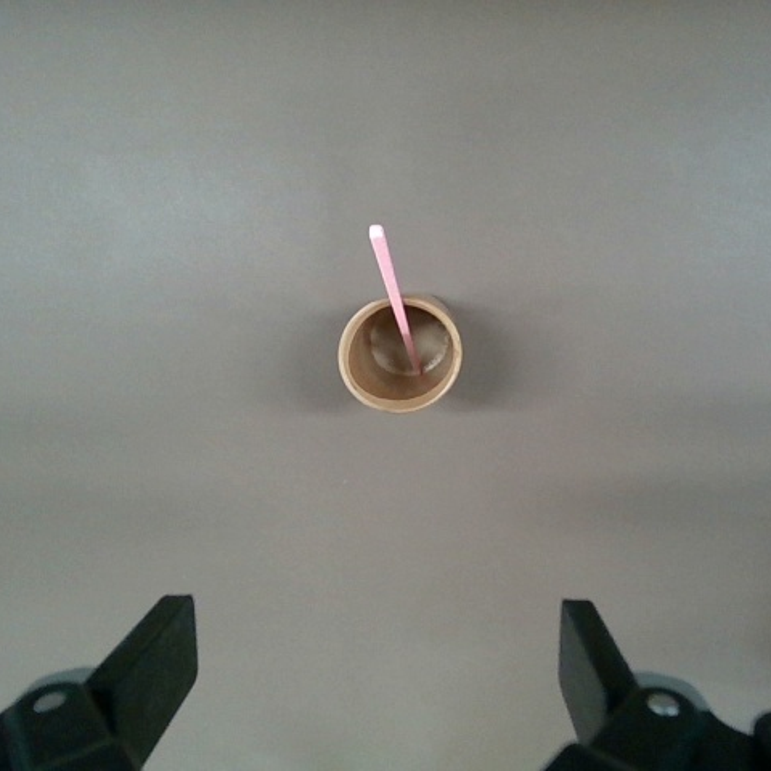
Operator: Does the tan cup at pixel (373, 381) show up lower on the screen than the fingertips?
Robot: no
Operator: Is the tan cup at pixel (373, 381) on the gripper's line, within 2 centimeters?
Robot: no
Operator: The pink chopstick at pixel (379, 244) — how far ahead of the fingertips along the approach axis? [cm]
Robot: around 18.8 centimeters
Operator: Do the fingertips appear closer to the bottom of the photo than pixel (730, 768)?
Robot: no
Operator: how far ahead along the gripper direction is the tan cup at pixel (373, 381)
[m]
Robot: around 0.305 meters
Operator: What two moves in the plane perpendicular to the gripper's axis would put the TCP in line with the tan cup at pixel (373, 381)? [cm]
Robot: left 2.4 centimeters, up 3.0 centimeters
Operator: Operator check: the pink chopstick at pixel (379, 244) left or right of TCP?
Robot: left
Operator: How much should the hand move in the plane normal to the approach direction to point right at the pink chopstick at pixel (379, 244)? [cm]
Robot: left 1.2 centimeters, up 11.6 centimeters
